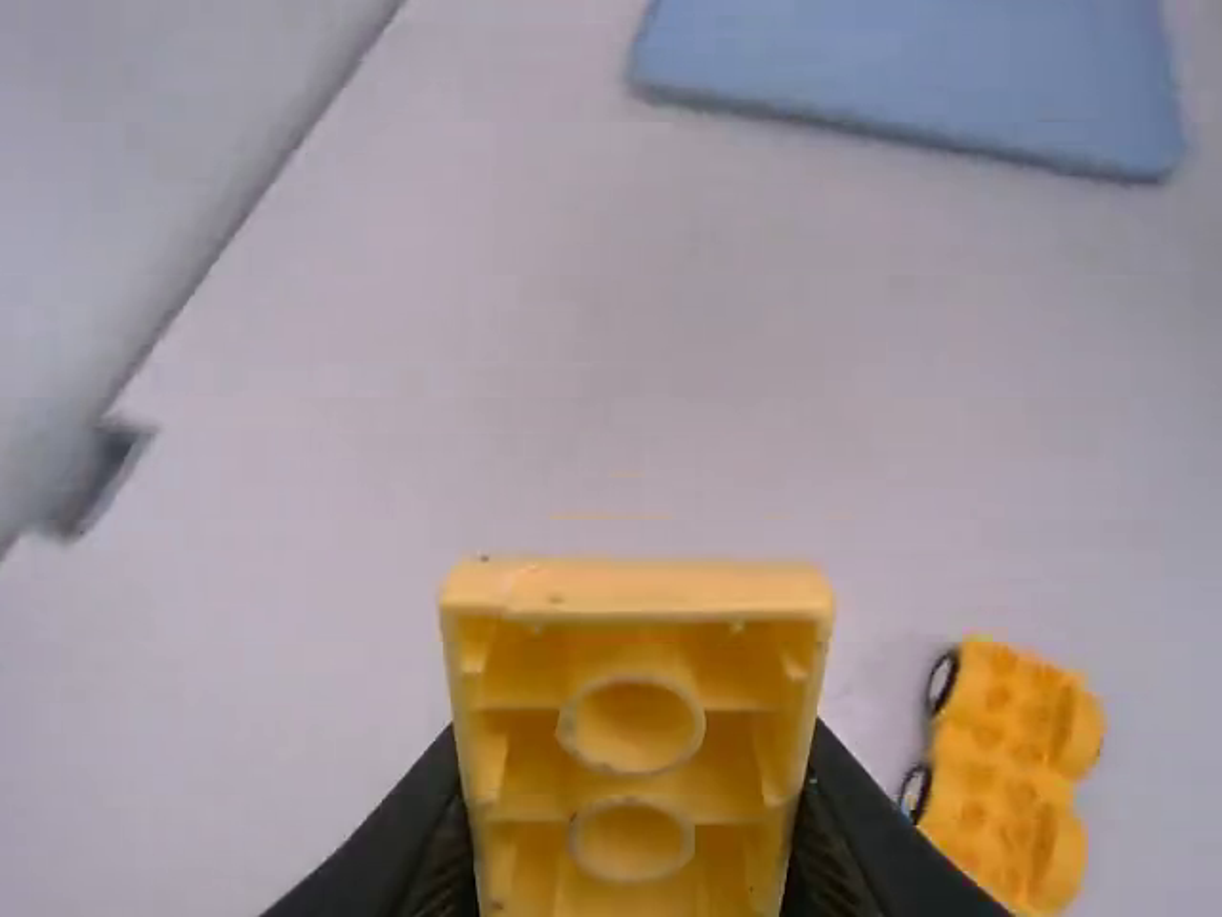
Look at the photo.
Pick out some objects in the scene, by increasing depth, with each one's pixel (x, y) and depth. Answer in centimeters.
- yellow toy car: [1012, 734]; 28.5 cm
- light blue tray: [1085, 86]; 53.6 cm

